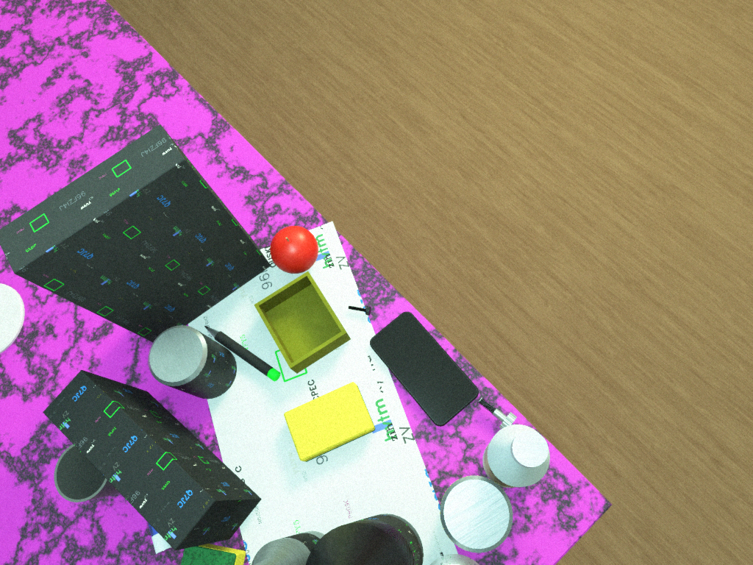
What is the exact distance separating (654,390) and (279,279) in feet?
3.86

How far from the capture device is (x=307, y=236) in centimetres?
79.3

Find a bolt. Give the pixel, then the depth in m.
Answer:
(498, 414), 0.720 m

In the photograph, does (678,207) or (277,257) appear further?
(678,207)

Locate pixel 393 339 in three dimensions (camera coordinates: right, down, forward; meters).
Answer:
(0.022, 0.075, 0.776)

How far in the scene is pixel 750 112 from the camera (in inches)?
70.65

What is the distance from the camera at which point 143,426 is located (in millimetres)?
640

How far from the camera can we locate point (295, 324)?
806 millimetres

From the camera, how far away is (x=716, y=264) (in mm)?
1653

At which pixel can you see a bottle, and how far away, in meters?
[516,457], 0.500 meters

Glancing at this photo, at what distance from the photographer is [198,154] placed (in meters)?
0.93

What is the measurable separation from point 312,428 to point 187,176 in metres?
0.34

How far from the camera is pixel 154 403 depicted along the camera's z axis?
772 millimetres

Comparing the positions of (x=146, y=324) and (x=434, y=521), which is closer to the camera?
(x=434, y=521)

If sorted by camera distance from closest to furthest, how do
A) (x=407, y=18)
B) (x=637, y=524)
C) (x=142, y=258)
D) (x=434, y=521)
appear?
(x=142, y=258) < (x=434, y=521) < (x=637, y=524) < (x=407, y=18)

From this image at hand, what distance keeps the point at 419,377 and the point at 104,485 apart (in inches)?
15.49

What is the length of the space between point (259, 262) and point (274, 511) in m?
0.33

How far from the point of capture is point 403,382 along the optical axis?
75.5cm

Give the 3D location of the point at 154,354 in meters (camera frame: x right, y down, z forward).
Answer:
(-0.266, 0.086, 0.702)
